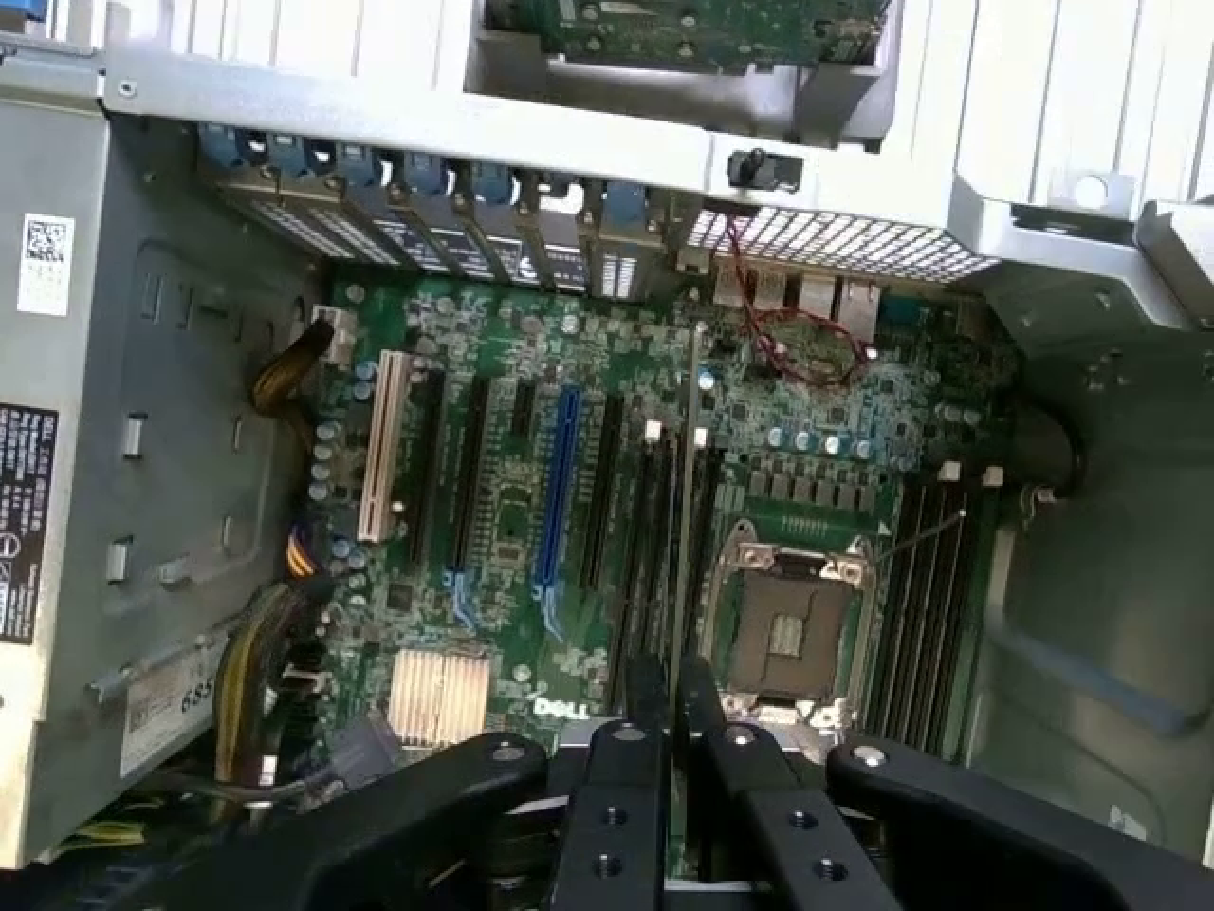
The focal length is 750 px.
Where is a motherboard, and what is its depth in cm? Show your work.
Position in the image: (513, 526)
Edges: (306, 509), (898, 521)
Size in pixels = √((898 - 306)² + (521 - 509)²) = 592 px
Real size ≈ 27.8 cm
Distance = focal length × real size / size in pixels = 750 × 27.8 / 592 = 35.2 cm
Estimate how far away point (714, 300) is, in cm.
33.1
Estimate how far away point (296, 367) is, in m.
0.279
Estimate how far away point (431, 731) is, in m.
0.350
